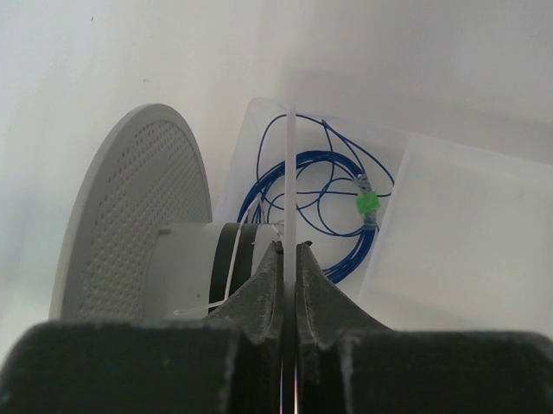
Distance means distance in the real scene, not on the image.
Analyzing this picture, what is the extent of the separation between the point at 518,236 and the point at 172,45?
413 mm

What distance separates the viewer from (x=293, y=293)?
0.305 ft

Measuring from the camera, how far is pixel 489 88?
1.045 feet

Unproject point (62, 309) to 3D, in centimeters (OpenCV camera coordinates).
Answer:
(-5.8, 2.8, 10.4)

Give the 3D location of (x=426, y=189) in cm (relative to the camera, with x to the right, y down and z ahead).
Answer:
(13.5, -1.6, 32.8)

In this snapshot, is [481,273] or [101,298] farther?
[481,273]

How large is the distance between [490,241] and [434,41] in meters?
0.190

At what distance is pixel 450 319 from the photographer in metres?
0.310

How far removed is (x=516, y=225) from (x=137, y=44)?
0.454 meters

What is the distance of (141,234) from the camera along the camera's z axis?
15.1 centimetres

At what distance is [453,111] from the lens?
1.073 ft

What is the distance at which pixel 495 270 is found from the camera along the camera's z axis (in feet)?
0.991

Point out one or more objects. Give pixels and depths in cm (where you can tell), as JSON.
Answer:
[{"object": "blue wire coil", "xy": [318, 194]}, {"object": "pale hub", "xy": [184, 259], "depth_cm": 16.1}, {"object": "green tag", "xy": [367, 203], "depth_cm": 32.7}]

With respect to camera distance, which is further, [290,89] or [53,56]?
[53,56]

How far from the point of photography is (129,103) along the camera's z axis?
1.484ft

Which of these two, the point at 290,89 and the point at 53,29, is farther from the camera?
the point at 53,29

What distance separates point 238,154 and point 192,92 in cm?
9.6

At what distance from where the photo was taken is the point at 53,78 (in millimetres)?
501
